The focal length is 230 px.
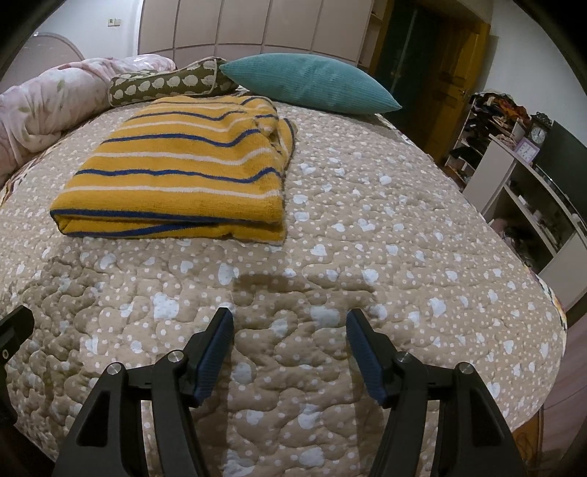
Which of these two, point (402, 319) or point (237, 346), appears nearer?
point (237, 346)

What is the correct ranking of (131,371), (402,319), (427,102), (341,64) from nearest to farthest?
(131,371) < (402,319) < (341,64) < (427,102)

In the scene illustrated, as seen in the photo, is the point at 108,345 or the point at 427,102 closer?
the point at 108,345

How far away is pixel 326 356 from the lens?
0.384ft

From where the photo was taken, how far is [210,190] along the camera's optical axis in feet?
0.442

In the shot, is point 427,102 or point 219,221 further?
point 427,102

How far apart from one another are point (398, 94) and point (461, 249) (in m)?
3.227

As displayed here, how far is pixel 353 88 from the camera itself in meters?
0.395

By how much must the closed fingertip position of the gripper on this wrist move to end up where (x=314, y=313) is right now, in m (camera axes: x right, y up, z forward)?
(0.014, 0.000, 0.004)

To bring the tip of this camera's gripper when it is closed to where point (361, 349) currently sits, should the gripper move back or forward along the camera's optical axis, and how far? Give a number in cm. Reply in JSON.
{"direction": "back", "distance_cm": 3.9}

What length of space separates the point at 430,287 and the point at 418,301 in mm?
24

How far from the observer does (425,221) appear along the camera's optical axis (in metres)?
0.220

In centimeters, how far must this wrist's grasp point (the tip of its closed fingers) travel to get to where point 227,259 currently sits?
5.7

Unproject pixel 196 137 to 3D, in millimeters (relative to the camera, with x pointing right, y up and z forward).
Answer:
(-80, 98, 162)

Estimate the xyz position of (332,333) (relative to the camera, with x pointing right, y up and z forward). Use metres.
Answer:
(0.025, -0.047, 0.126)

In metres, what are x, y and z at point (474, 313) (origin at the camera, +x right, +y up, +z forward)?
(0.168, -0.055, 0.150)

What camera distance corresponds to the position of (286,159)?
0.743ft

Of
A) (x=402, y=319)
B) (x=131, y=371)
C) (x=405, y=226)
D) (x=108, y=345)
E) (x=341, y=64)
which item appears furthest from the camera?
(x=341, y=64)

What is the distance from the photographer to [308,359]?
11.5cm

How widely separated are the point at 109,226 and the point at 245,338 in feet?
0.436

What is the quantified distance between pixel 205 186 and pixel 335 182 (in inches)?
5.78

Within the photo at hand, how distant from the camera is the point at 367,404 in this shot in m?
0.099

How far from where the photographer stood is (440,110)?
1.769 metres

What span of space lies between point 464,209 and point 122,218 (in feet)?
1.369

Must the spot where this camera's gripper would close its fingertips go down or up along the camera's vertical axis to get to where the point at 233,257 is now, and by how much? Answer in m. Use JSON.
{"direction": "up", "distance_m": 0.034}

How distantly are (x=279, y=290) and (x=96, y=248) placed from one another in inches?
5.94

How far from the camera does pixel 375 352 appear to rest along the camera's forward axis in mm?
79
